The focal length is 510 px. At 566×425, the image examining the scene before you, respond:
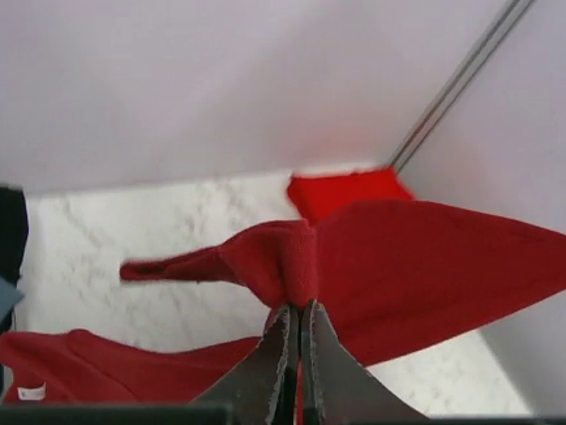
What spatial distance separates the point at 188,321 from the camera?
0.727 meters

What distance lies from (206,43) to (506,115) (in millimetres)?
546

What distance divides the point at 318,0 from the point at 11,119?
0.419 m

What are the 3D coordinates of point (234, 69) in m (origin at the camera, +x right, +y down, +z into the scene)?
(-0.068, -0.198, 0.732)

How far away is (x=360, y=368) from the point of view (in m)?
0.091

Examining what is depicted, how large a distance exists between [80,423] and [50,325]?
0.696 metres

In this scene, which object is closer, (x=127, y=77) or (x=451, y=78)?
(x=127, y=77)

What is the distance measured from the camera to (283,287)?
0.156 m

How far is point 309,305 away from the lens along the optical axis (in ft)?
0.444

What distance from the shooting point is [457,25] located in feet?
2.803

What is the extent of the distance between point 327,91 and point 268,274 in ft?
2.400

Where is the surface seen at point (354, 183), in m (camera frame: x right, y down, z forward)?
(0.139, -0.056, 1.004)

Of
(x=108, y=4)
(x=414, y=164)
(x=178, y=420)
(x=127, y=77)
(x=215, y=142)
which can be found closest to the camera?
(x=178, y=420)

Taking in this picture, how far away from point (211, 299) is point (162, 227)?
5.63 inches

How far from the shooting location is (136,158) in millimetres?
792

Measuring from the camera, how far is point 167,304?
2.401 feet

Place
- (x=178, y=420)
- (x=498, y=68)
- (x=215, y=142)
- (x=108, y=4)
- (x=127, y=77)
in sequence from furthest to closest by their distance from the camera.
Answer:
1. (x=498, y=68)
2. (x=215, y=142)
3. (x=127, y=77)
4. (x=108, y=4)
5. (x=178, y=420)

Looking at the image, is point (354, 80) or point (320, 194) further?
point (320, 194)

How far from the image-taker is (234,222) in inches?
34.23

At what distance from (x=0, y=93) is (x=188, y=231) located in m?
0.323

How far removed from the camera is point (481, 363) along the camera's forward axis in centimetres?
87.3

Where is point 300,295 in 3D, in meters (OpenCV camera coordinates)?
(0.005, 0.025, 0.150)

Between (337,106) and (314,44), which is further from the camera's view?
(337,106)
